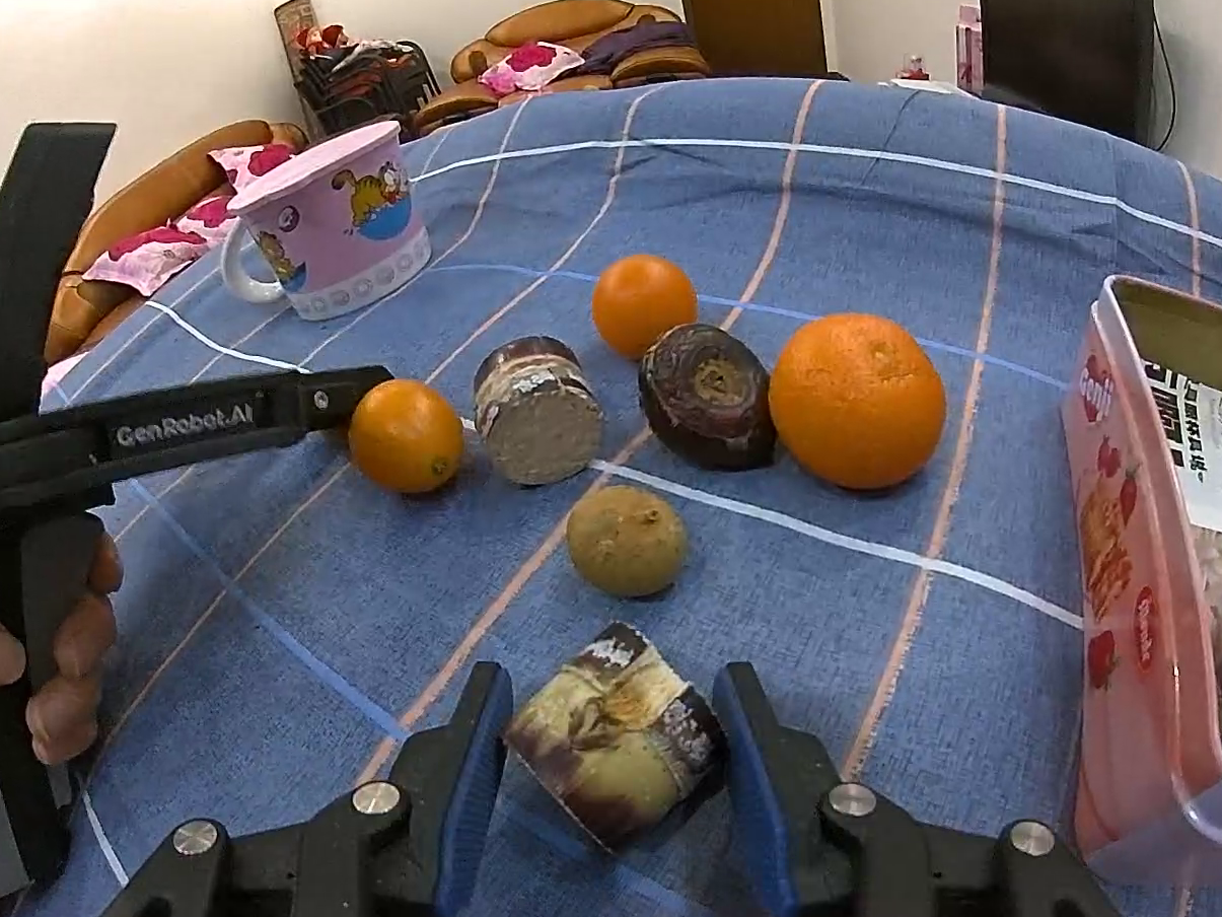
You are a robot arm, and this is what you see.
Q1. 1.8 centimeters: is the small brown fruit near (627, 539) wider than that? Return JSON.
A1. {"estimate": true}

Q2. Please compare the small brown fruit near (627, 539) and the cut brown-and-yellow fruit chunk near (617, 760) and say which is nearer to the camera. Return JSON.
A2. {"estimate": "cut brown-and-yellow fruit chunk"}

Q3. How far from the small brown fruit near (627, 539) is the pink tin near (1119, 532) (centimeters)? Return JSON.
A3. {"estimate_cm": 11.3}

